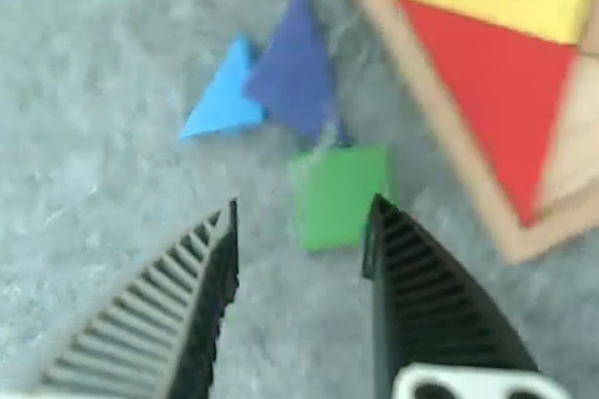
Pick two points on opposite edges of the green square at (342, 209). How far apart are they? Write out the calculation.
True size ~ 3.4 cm
Opposite edges: (339, 147), (345, 245)
Size in the image = sqrt((345 - 339)**2 + (245 - 147)**2) = 98 px
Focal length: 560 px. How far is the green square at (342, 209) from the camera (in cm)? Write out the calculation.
Depth = focal length * true size / size in the image = 560 * 3.4 / 98 = 19.4 cm
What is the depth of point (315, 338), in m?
0.211
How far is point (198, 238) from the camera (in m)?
0.107
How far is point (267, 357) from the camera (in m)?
0.212
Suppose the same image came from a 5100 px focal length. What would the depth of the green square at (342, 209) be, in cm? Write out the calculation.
Depth = focal length * true size / size in the image = 5100 * 3.4 / 98 = 176.9 cm
